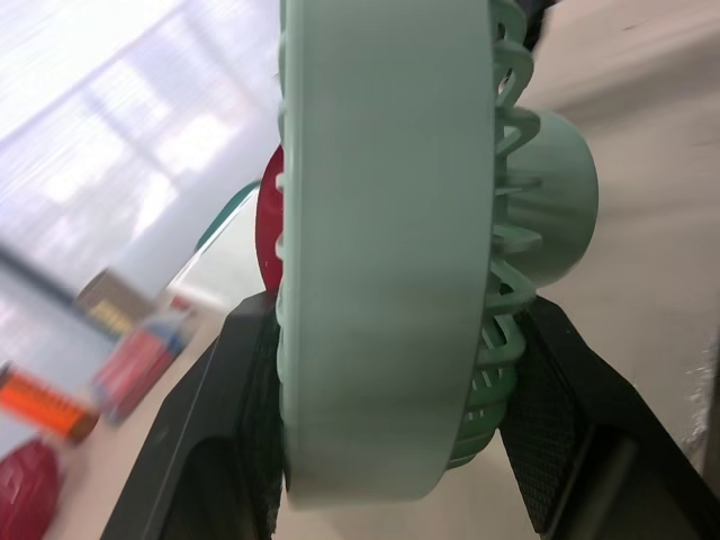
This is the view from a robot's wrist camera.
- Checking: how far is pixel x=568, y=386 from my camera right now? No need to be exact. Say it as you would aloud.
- six centimetres
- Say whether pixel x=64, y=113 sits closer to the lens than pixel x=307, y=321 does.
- no
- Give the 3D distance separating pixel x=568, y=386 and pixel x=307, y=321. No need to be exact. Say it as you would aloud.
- four centimetres
